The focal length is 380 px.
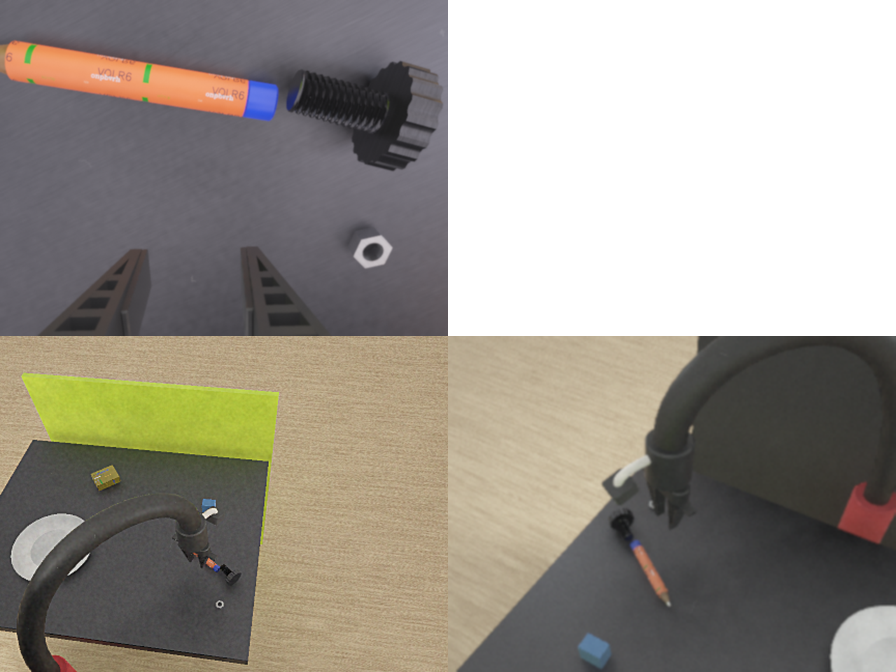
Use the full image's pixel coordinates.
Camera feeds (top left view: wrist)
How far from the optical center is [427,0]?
0.584 feet

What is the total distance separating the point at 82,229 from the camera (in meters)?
0.212

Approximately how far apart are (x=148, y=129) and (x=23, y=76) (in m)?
0.060

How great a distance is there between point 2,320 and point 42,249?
0.060 metres

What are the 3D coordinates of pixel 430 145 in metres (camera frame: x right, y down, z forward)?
(0.112, -0.012, 0.203)

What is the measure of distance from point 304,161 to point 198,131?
60 millimetres

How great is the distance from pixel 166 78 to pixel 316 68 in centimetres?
7.5

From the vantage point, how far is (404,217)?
0.218 metres

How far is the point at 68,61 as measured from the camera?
0.166 meters

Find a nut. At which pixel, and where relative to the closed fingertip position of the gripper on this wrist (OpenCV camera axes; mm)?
(374, 253), offset (98, 16, 89)

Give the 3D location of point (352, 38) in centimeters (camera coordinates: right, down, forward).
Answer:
(6.3, -6.3, 18.3)

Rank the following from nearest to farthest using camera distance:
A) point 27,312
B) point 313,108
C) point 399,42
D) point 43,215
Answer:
point 313,108
point 399,42
point 43,215
point 27,312

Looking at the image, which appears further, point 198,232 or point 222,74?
point 198,232

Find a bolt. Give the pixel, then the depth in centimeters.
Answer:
(378, 114), 16.3 centimeters

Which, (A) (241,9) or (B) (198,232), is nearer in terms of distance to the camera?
(A) (241,9)

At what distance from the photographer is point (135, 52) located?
0.594ft

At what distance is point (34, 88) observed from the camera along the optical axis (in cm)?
18.5

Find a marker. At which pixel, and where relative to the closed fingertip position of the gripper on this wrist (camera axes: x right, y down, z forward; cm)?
(137, 81), offset (-2.9, -7.4, 3.8)

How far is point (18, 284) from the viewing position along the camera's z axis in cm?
22.3

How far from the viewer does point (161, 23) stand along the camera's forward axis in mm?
177
